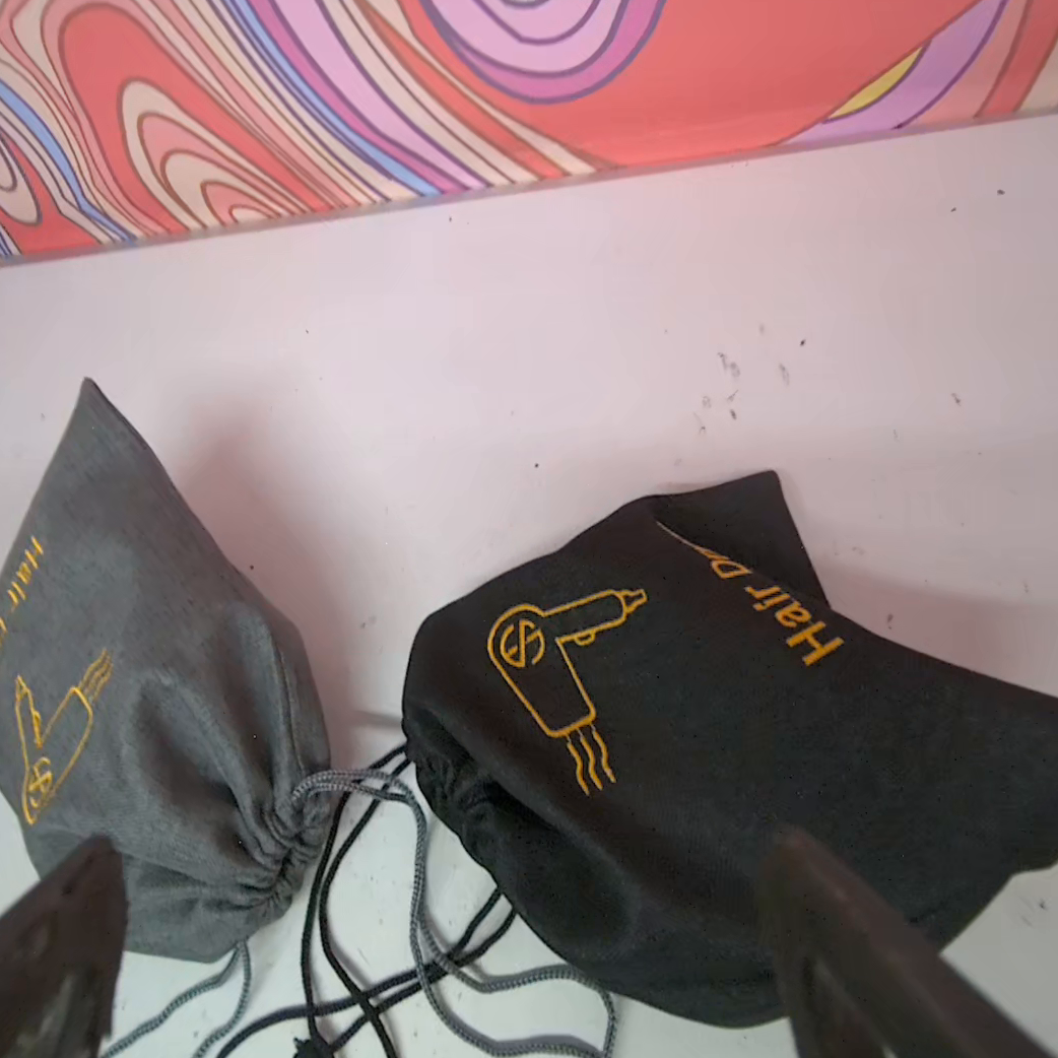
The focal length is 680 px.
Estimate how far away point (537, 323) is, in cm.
42.1
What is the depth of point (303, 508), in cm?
40.1
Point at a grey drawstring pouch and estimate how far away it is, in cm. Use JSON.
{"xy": [146, 725], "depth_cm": 26.7}
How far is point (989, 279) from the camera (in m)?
0.350
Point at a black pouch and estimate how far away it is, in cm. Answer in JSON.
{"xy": [647, 708], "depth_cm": 23.8}
